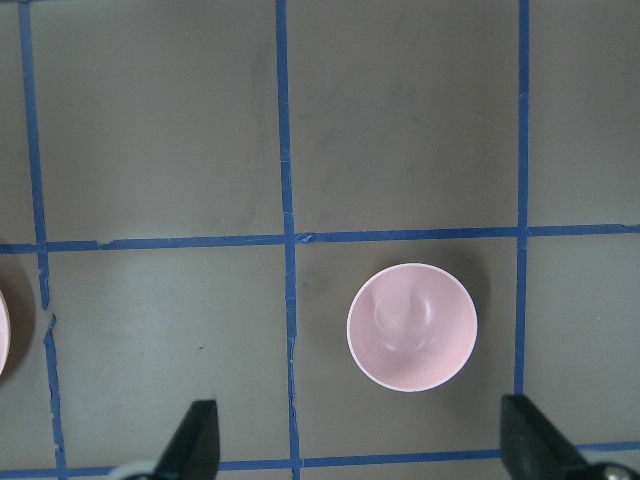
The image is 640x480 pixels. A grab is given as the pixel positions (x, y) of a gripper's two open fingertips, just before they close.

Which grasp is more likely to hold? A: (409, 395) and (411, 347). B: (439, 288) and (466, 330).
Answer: A

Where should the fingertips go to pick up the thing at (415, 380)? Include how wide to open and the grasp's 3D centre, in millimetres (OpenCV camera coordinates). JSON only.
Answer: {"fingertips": [[425, 308], [480, 317]], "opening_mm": 55, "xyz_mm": [127, 70, 450]}

